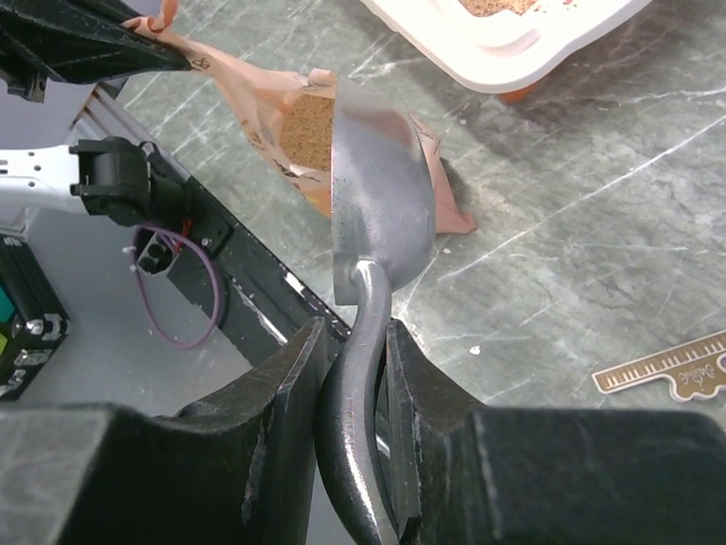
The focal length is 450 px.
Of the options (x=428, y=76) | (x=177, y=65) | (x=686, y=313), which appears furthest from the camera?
(x=428, y=76)

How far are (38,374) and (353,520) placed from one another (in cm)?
79.0

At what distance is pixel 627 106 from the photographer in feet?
1.389

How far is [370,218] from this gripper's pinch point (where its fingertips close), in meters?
0.038

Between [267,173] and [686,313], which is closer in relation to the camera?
[686,313]

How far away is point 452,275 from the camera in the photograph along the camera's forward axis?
0.468 metres

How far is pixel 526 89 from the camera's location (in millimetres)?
444

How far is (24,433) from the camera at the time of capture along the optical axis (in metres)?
0.032

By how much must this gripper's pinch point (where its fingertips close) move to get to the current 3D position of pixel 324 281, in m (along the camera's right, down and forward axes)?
(-0.049, -0.006, 0.374)

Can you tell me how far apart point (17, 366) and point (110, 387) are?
0.471 feet

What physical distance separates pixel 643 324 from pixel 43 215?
87.3 cm

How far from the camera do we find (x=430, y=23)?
386 millimetres

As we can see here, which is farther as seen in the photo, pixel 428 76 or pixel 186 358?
pixel 186 358

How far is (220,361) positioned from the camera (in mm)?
560

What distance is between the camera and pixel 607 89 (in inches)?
17.03

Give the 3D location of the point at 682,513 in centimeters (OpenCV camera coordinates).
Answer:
(2.1, 1.6, 2.9)

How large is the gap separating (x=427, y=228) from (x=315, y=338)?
0.069 metres

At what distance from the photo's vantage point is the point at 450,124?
0.489m

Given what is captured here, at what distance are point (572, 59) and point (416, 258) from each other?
1.303 ft

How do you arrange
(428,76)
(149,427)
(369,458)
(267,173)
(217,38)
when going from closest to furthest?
(149,427)
(369,458)
(428,76)
(267,173)
(217,38)

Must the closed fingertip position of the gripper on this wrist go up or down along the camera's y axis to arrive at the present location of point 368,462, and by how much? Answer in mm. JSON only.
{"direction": "down", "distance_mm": 26}

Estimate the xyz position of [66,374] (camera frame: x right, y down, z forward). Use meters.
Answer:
(-0.461, 0.157, 0.665)

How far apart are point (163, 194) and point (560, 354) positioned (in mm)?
495

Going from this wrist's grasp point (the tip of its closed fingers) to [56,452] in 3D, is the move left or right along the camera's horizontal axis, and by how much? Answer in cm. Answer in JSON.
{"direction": "left", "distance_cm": 1.7}

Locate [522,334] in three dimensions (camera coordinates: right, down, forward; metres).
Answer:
(0.147, 0.063, 0.433)

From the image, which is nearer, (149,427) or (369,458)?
(149,427)

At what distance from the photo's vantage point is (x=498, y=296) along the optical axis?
17.58 inches
